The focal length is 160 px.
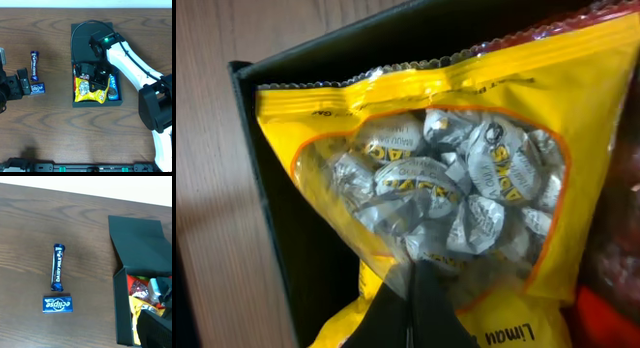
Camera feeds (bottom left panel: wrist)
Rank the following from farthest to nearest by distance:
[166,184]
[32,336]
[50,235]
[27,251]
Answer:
[166,184] → [50,235] → [27,251] → [32,336]

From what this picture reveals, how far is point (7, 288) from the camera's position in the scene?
15.93 inches

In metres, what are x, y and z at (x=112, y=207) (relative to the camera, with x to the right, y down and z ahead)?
(0.096, -0.206, 0.607)

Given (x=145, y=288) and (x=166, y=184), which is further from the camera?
(x=166, y=184)

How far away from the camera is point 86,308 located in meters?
0.429

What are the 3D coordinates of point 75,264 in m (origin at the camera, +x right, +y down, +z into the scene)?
(-0.033, 0.007, 0.478)

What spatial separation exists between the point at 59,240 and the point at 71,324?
0.850 ft

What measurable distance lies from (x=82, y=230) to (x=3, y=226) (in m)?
0.266

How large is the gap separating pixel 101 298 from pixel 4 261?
304 millimetres

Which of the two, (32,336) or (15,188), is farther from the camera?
(15,188)

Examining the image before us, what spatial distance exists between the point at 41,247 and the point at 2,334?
0.866 ft

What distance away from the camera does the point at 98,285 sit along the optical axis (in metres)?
0.464

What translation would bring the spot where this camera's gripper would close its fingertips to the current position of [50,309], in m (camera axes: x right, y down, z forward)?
(-0.077, 0.086, 0.292)

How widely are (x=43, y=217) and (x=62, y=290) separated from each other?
27.1 centimetres

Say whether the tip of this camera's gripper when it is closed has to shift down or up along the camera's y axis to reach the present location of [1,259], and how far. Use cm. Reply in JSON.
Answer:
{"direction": "up", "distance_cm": 4.0}

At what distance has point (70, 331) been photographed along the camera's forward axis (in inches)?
15.60

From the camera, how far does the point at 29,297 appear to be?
0.408 metres

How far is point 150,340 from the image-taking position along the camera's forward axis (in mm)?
87

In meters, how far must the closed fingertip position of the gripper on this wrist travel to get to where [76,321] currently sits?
0.338

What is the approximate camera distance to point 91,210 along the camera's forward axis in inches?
22.92

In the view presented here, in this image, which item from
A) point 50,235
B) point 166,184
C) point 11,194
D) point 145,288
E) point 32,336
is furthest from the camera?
point 166,184

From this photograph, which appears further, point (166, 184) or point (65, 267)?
point (166, 184)

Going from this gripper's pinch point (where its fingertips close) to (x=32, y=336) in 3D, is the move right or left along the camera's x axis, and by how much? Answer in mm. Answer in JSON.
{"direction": "left", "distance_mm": 119}

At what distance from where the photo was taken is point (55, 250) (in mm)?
458

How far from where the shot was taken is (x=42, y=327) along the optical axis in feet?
1.265

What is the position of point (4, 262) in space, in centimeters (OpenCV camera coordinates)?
(-24.3, 0.1, 43.3)

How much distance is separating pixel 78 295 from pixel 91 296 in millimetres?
37
